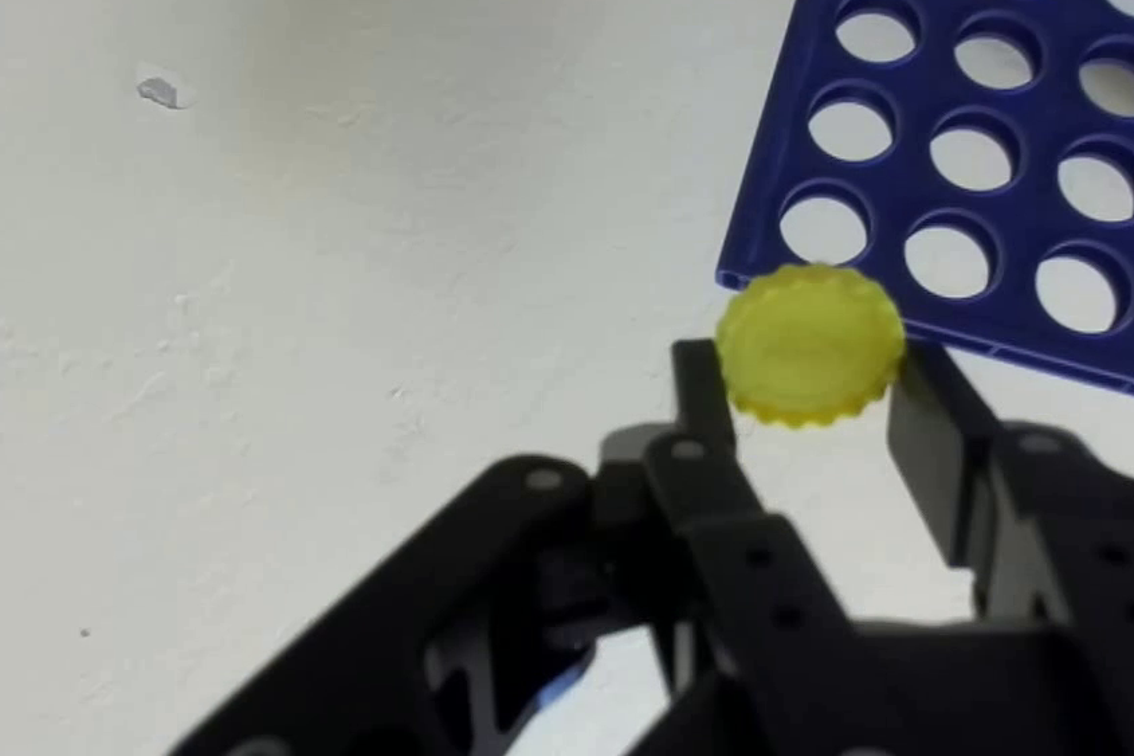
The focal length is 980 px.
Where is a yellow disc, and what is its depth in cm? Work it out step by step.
Pixel: (809, 328)
Edges: (810, 266), (810, 422)
Apparent size = 422 - 266 = 156 px
Physical size ~ 2.7 cm
Depth = focal length * physical size / apparent size = 980 * 2.7 / 156 = 17.0 cm
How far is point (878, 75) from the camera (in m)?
0.280
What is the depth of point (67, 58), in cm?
32.7
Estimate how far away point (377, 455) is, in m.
0.364
